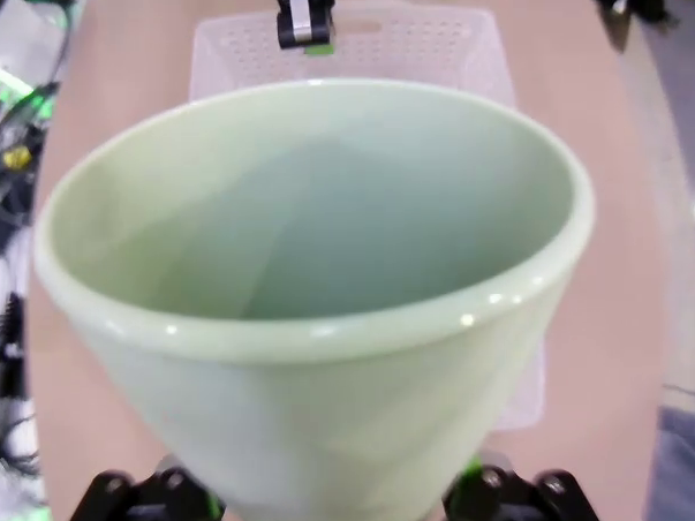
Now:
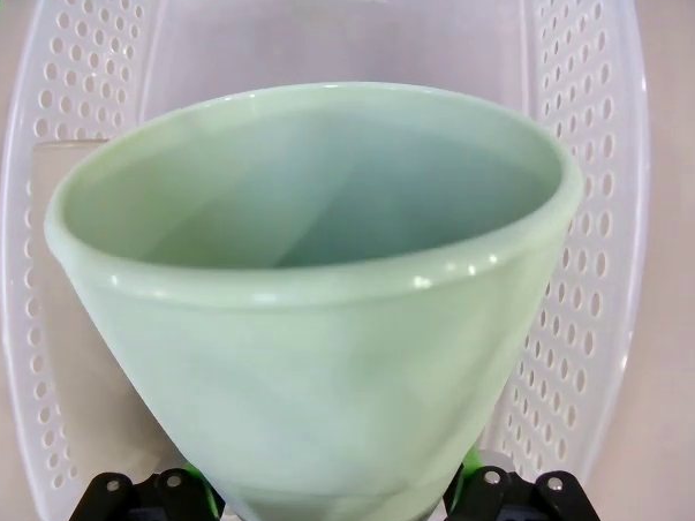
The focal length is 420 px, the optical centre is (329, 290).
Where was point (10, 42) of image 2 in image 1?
[91, 112]
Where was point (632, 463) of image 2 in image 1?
[581, 338]
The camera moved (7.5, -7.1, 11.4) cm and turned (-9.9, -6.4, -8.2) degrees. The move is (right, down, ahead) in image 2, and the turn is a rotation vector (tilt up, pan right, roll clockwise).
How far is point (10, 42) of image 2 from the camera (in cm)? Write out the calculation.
In image 1: (91, 112)
Lens distortion: too large to triangulate
Depth ≈ 20.3 cm
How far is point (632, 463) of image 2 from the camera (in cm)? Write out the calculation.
In image 1: (581, 338)
Lens distortion: too large to triangulate
Depth ≈ 16.6 cm
